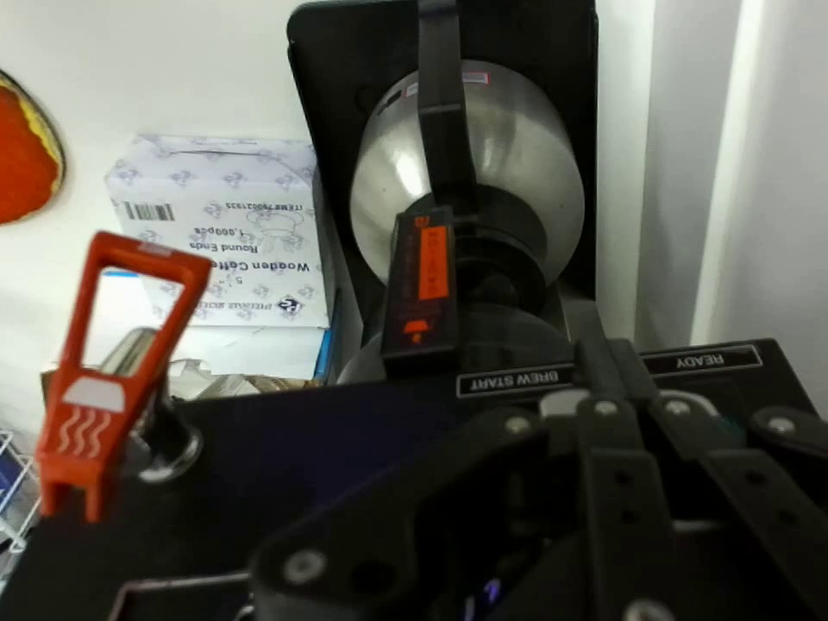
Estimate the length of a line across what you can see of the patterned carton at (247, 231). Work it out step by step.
Physical size ~ 14.6 cm
Edge pixels: (120, 228), (318, 234)
Size in the image = sqrt((318 - 120)**2 + (234 - 228)**2) = 198 px
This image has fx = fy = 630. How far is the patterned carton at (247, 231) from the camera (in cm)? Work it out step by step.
Distance = focal length * physical size / size in the image = 630 * 14.6 / 198 = 46.5 cm
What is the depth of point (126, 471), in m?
0.16
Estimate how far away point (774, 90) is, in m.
0.32
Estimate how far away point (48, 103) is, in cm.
47.9
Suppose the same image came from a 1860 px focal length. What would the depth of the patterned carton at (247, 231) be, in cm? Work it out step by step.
Distance = focal length * physical size / size in the image = 1860 * 14.6 / 198 = 137.2 cm
